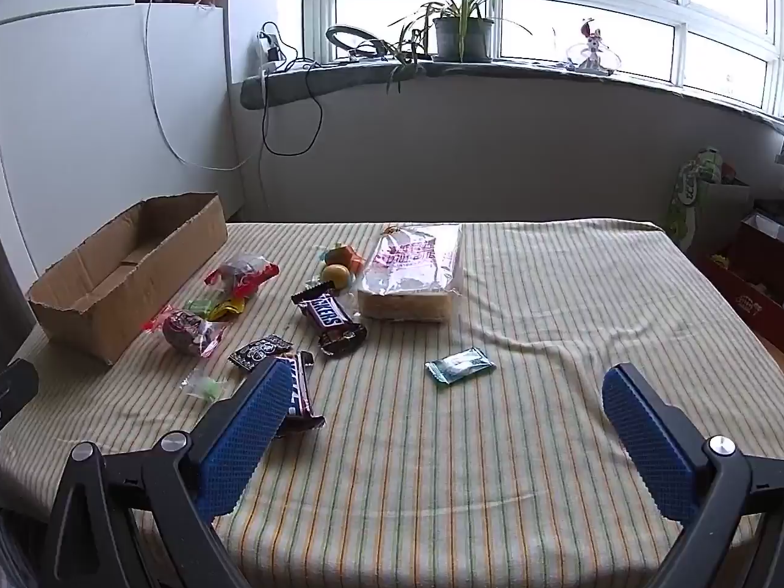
Horizontal direction for moving the shallow cardboard box at (152,236) to the bagged bread loaf? (left/right)
right

Is the gripper opening of 150mm too narrow to fit around the bagged bread loaf? Answer yes or no.
no

